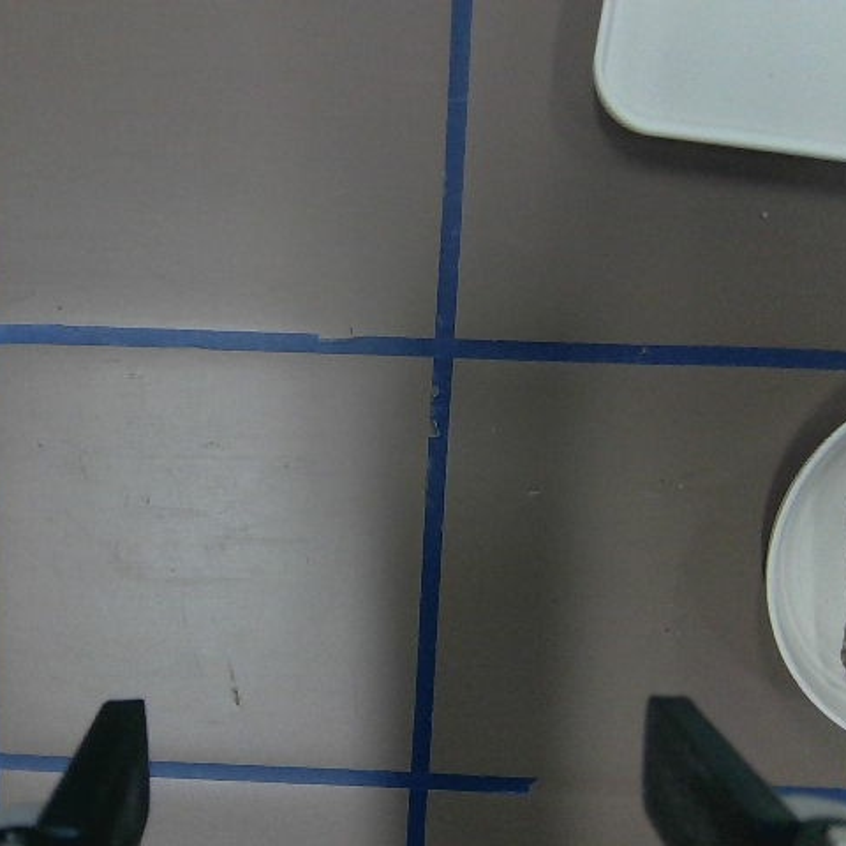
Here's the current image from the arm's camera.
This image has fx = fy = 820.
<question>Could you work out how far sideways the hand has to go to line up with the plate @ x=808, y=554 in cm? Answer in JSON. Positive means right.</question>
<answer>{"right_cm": 23.8}</answer>
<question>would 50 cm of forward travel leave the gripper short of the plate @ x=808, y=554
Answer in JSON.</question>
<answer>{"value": false}</answer>
